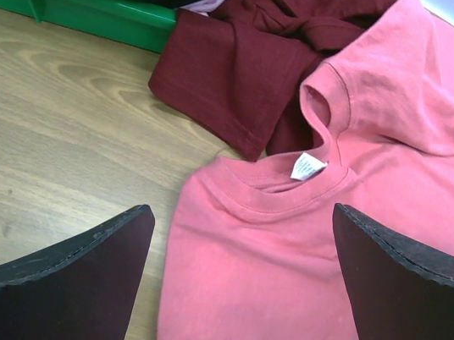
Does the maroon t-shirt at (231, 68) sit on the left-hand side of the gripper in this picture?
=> yes
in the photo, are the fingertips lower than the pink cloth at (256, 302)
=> no
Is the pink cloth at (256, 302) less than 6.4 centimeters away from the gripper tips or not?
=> no
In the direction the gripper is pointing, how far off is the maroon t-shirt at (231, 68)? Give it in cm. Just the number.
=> 14.5
